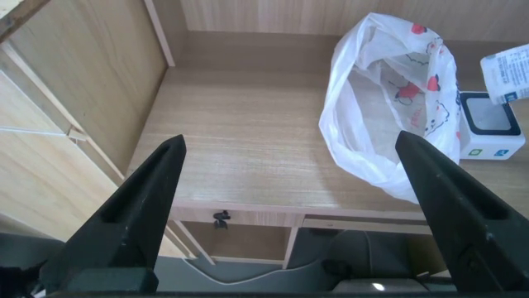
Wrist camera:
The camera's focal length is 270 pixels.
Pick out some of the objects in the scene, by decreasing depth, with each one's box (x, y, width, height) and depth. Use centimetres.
- white plastic bag: [319, 13, 141, 191], 58.2 cm
- white box: [460, 92, 65, 68], 45.7 cm

